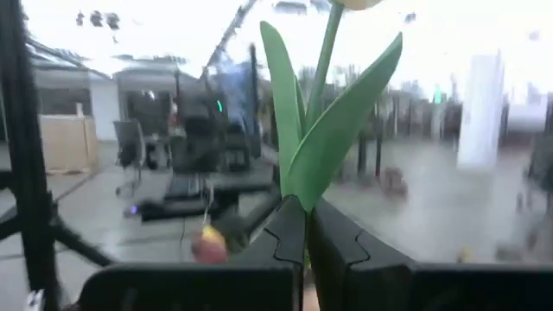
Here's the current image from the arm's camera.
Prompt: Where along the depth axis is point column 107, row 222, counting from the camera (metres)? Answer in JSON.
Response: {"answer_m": 3.056}

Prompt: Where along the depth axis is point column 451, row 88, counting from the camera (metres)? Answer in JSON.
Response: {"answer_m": 4.178}

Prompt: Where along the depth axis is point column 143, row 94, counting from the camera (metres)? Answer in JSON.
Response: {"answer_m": 3.815}

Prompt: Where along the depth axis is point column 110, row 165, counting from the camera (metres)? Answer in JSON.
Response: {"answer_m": 4.477}

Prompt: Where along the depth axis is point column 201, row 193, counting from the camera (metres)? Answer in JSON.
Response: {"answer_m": 1.182}

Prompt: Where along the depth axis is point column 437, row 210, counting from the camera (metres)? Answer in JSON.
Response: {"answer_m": 3.485}

